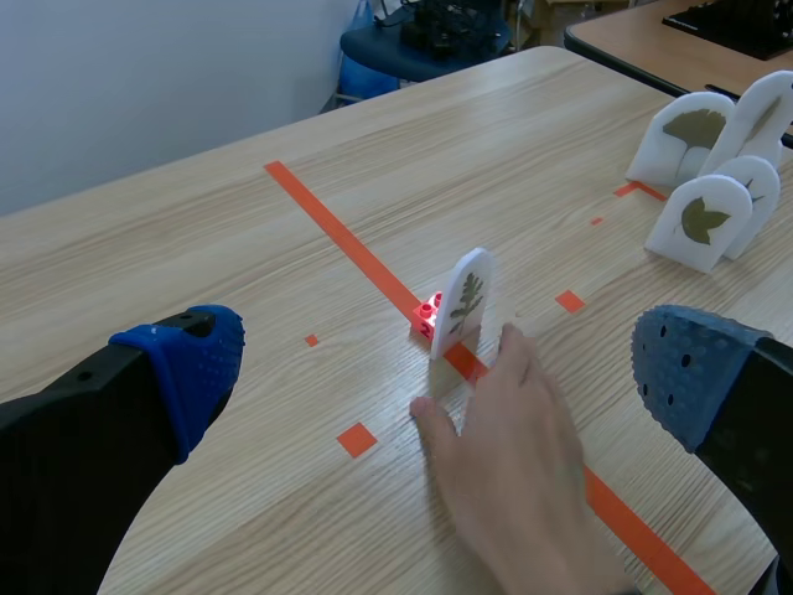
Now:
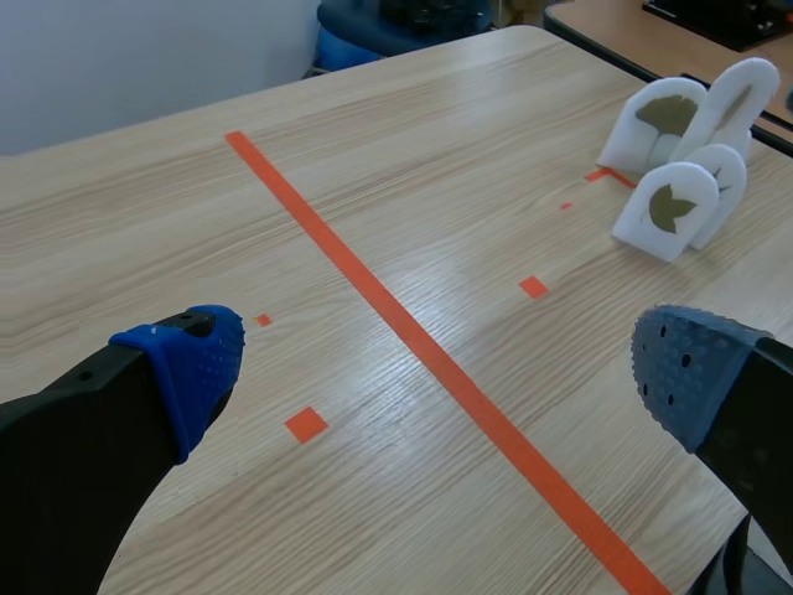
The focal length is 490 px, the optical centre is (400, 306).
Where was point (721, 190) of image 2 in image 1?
[754, 200]
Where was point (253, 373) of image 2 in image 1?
[304, 391]
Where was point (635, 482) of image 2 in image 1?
[681, 492]
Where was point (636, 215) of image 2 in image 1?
[668, 227]
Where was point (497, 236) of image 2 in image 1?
[531, 252]
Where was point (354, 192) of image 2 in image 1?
[391, 215]
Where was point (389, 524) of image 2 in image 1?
[441, 535]
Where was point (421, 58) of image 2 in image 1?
[448, 83]
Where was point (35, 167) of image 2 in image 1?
[94, 203]
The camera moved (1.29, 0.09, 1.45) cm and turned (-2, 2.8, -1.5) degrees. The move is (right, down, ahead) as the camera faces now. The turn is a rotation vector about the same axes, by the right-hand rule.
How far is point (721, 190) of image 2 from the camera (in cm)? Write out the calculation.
Match in image 1: (754, 200)
Lens distortion: small
Without the rotation = (754, 200) rotated by (2, -2.8, 1.5) degrees = (724, 195)
Parallax in y = 195 − 190 = 5 px, too small to triangulate
Depth ≈ 41.5 cm
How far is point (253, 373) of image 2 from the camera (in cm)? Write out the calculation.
Match in image 1: (304, 391)
Lens distortion: small
Without the rotation = (304, 391) rotated by (2, -2.8, 1.5) degrees = (277, 371)
Parallax in x = 277 − 253 = 24 px
Pixels from centre = 277 − 400 = -123 px
Depth = (focal length × move right − pixels from centre × move ahead) ÷ parallax = (490 × 1.29 − (-123) × 1.45) ÷ 24 = (632.1 − (-178.35)) ÷ 24 = 810.45 ÷ 24 = 33.8 cm
